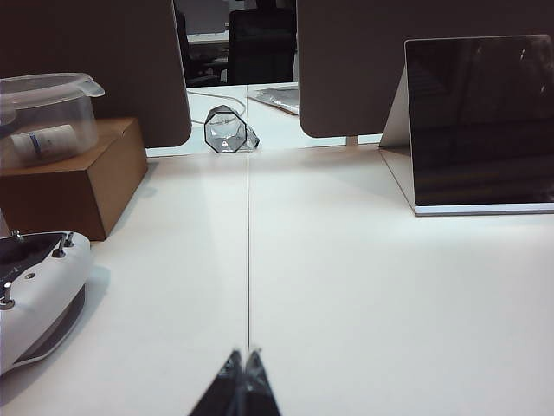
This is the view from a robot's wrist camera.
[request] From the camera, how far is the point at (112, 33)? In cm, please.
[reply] Roughly 61.8 cm.
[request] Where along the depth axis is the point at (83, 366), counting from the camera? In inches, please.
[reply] Roughly 12.0 in.
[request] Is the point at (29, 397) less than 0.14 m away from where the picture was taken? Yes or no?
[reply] No.
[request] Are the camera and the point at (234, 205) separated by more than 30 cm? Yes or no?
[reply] Yes.
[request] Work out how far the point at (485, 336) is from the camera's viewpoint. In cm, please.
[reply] Roughly 31.7 cm.
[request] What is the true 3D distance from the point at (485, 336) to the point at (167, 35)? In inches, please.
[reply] Roughly 23.8 in.
